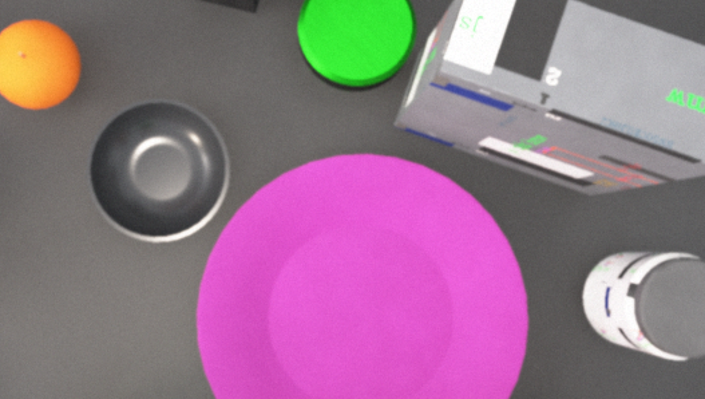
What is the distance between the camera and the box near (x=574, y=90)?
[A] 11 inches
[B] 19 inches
B
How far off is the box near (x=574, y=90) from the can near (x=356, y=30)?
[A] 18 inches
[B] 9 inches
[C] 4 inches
B
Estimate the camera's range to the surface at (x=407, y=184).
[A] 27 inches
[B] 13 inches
A
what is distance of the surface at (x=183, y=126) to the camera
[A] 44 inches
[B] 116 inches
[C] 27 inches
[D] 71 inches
C
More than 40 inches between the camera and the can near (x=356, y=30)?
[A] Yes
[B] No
B
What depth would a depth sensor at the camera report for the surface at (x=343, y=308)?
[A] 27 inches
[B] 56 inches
A
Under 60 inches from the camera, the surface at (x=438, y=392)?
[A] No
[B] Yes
B
